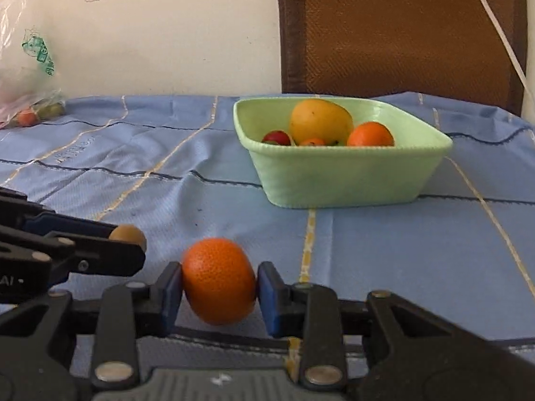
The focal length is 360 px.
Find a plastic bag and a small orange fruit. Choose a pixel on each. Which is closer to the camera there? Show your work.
Plastic bag: pixel (0, 79), depth ≈ 52.7 cm
Small orange fruit: pixel (219, 277), depth ≈ 13.2 cm
Compare the depths: 13.2 < 52.7
Closer to the camera: small orange fruit
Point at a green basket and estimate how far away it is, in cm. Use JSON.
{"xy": [296, 176], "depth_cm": 24.2}
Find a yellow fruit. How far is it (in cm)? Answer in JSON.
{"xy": [317, 118], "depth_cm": 31.0}
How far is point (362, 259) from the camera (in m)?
0.20
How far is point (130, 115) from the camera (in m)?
0.55
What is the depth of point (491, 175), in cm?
29.3
